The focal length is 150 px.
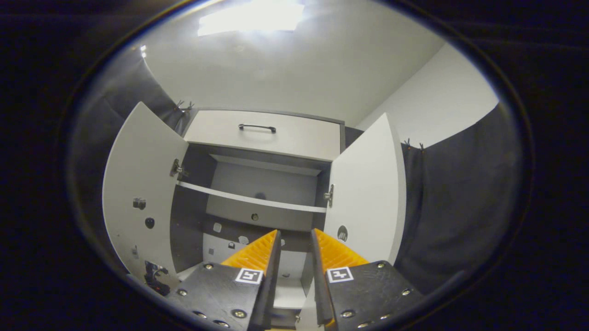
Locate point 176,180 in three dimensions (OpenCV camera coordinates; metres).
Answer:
(-0.390, 0.045, 0.366)

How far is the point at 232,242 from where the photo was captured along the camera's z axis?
55.8 centimetres

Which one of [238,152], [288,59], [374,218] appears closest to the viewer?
[374,218]

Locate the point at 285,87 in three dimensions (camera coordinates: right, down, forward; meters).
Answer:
(-0.132, -1.239, 1.695)

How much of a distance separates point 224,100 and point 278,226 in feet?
7.281

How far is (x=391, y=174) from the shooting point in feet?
0.511

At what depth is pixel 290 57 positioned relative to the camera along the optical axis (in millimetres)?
1214

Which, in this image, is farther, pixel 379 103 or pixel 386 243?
pixel 379 103

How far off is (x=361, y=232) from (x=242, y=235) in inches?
22.24

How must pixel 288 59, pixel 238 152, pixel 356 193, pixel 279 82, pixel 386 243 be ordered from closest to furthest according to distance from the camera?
pixel 386 243
pixel 356 193
pixel 238 152
pixel 288 59
pixel 279 82

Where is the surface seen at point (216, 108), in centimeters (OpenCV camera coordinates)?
(-30.2, -26.0, 46.1)

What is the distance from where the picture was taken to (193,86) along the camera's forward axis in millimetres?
1475

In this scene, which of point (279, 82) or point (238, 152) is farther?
point (279, 82)

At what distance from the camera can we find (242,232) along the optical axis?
581 mm

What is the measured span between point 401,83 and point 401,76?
146 mm

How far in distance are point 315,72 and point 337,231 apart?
6.155 feet

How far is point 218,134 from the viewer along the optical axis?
1.372 ft

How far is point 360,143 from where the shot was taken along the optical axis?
25.6 centimetres

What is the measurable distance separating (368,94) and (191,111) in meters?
2.081

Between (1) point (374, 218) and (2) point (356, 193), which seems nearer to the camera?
(1) point (374, 218)

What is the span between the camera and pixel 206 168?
1.846 feet

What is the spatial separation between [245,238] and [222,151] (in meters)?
0.442

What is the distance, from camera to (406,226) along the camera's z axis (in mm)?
632
